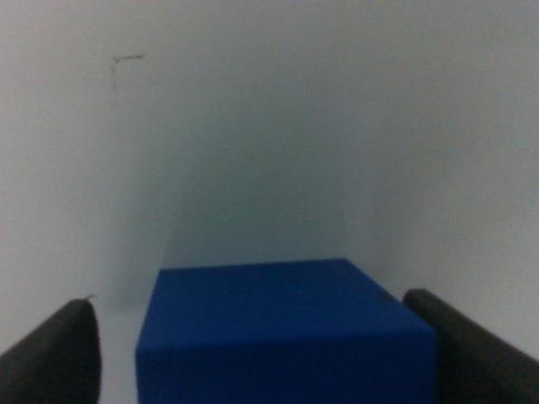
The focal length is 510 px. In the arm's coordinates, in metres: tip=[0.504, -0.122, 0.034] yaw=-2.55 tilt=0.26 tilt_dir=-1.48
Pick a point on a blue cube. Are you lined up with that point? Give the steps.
Blue cube: at (283, 330)
Where the gripper would land: (248, 334)
Offset right in the picture ~ 0.004 m
Offset up in the picture ~ 0.008 m
Picture right, in the arm's axes = (cos(yaw), sin(yaw)) = (cos(-2.55), sin(-2.55)) = (-0.830, -0.558)
Picture up, in the arm's axes = (-sin(yaw), cos(yaw)) = (0.558, -0.830)
Move = offset right * picture right + offset up * picture up = 0.004 * (-0.830, -0.558) + 0.008 * (0.558, -0.830) = (0.001, -0.009) m
Goal = tip + move = (0.504, -0.122) + (0.001, -0.009) = (0.505, -0.131) m
Length of the move = sqrt(0.001**2 + (-0.009)**2) = 0.009 m
Lined up (within 0.02 m)? 0.009 < 0.02, so yes
